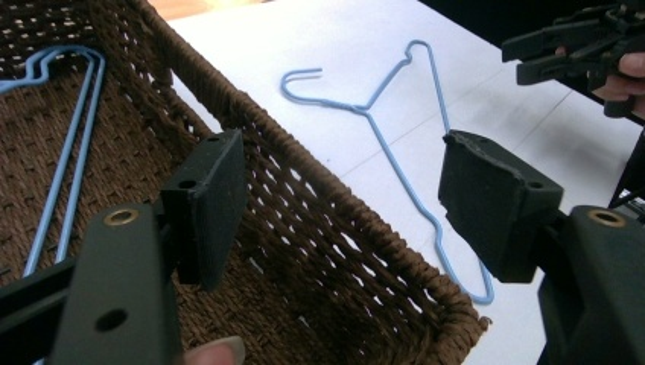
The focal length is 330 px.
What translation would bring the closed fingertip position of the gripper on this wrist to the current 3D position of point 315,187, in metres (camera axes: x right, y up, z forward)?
(-0.008, -0.007, 0.041)

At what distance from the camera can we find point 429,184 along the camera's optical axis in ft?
1.04

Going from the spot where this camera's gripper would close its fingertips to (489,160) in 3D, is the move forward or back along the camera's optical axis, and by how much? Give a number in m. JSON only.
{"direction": "back", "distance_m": 0.018}

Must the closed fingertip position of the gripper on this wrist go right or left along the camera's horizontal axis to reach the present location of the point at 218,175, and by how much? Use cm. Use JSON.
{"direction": "left", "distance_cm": 3.2}

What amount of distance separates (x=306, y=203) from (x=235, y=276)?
0.10 meters

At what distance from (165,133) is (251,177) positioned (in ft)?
0.40

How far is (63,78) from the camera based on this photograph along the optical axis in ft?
0.98

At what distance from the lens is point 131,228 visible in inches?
2.74

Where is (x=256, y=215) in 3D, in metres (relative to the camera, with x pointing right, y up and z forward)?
(-0.040, -0.019, 0.197)

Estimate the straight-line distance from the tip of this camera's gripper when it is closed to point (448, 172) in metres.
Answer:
0.04

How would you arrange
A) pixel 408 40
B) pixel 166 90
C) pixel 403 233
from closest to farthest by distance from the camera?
pixel 166 90, pixel 403 233, pixel 408 40

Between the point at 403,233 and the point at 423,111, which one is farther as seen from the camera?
the point at 423,111

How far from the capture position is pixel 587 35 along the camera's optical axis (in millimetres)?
342

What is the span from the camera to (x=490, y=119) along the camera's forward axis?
0.41 m

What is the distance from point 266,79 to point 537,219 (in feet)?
1.10

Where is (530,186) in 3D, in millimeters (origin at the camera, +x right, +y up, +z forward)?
(49, -1, 78)

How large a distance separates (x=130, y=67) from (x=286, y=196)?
0.639 feet

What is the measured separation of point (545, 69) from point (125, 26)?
1.220 feet

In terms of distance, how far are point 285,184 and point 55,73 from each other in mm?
280

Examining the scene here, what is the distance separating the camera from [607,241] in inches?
2.54

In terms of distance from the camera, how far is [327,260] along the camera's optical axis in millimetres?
163

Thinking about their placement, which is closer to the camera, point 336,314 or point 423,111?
point 336,314

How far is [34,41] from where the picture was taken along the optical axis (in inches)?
11.27

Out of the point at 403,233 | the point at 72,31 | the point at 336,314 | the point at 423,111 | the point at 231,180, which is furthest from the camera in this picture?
the point at 423,111

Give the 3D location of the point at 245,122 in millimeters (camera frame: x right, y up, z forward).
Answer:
(-40, 31, 171)

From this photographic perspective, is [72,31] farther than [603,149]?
No

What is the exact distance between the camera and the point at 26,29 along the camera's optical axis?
27.7 centimetres
